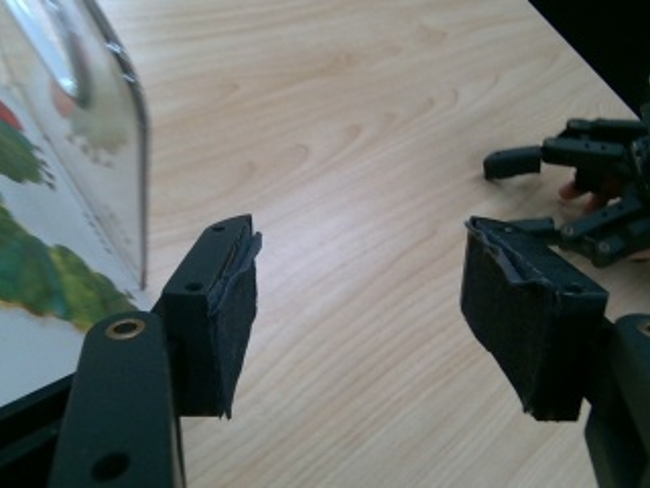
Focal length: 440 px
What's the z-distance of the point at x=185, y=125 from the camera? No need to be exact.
0.28 meters.
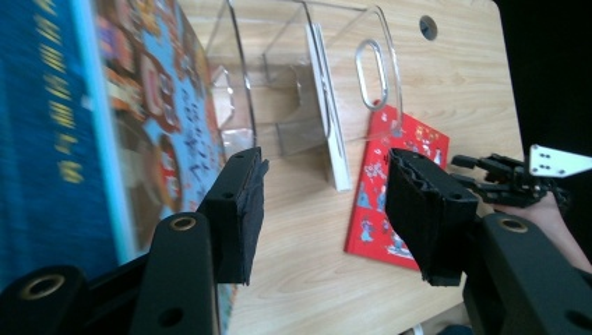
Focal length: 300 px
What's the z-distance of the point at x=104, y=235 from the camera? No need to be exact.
0.10 meters.
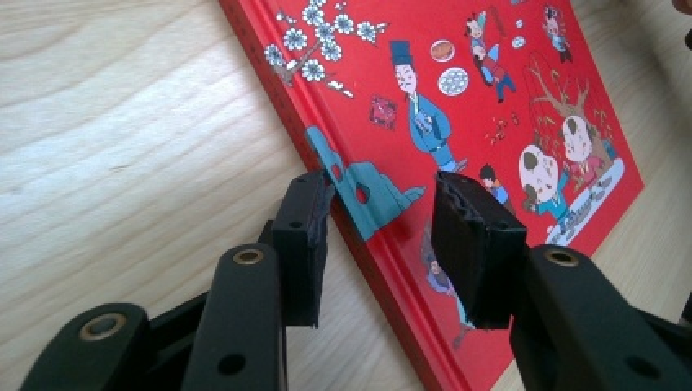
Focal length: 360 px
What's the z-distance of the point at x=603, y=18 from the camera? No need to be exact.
0.22 meters.
